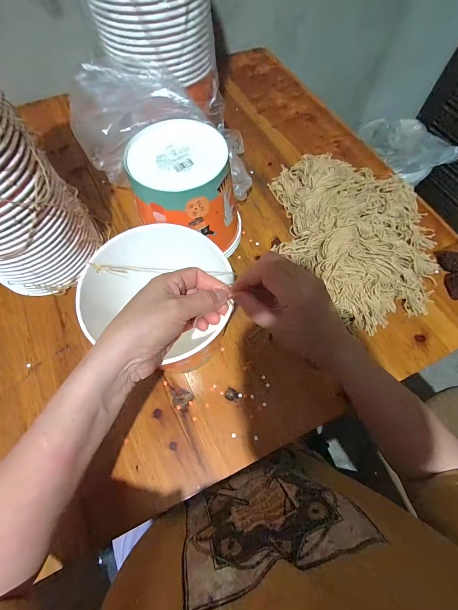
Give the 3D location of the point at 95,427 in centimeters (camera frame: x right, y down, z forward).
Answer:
(-10.7, 9.9, 21.7)

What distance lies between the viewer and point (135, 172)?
1.137 ft

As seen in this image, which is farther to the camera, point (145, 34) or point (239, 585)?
point (145, 34)

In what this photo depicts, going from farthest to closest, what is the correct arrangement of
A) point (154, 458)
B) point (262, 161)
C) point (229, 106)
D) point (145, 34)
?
1. point (229, 106)
2. point (262, 161)
3. point (145, 34)
4. point (154, 458)

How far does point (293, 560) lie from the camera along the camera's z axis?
0.203 meters

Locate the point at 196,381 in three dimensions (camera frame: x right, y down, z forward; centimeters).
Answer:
(-4.6, 10.9, 37.8)

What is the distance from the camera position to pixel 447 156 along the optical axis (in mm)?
940

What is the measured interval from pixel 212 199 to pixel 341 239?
0.620ft

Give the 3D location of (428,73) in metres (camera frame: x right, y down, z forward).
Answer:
(0.885, -1.025, 1.238)

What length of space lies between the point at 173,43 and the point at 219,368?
1.488 feet

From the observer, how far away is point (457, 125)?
3.711 ft

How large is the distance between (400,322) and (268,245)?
24.0cm

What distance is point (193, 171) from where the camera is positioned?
1.134 ft

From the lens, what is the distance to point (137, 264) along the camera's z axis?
32.1 centimetres

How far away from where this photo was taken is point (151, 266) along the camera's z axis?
32.5 centimetres

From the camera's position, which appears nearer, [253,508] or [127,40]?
[253,508]

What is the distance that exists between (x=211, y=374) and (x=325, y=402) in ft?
0.513

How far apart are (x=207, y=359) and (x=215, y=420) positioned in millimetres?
83

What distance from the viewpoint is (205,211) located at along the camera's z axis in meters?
0.359

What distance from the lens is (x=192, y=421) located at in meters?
0.358

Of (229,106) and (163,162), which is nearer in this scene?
(163,162)

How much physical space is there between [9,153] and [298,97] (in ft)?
2.026

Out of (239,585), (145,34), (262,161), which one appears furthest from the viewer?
(262,161)
